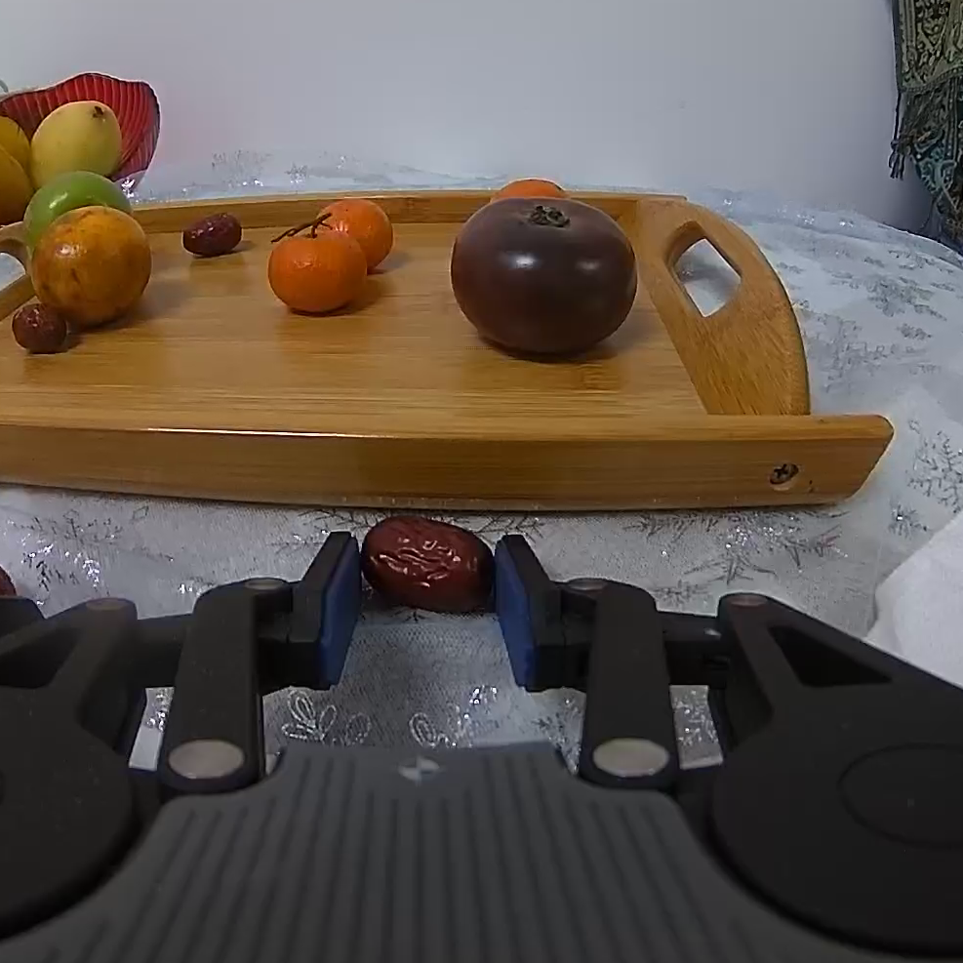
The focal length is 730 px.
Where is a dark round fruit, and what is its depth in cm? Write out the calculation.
Pixel: (541, 270)
Edge pixels: (451, 277), (635, 277)
Span in pixels = 635 - 451 = 184 px
Physical span ≈ 6.3 cm
Distance = focal length * physical span / span in pixels = 730 * 6.3 / 184 = 25.0 cm
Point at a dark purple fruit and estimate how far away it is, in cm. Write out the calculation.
Pixel: (417, 561)
Edge pixels: (420, 608), (435, 520)
Span in pixels = sqrt((435 - 420)^2 + (608 - 520)^2) = 89 px
Physical span ≈ 1.8 cm
Distance = focal length * physical span / span in pixels = 730 * 1.8 / 89 = 14.8 cm
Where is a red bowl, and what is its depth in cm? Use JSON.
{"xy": [135, 102], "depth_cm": 56.5}
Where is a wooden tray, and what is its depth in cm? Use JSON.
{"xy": [216, 393], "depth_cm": 23.5}
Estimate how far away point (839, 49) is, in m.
0.581
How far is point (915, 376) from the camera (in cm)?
24.1
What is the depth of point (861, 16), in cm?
56.0
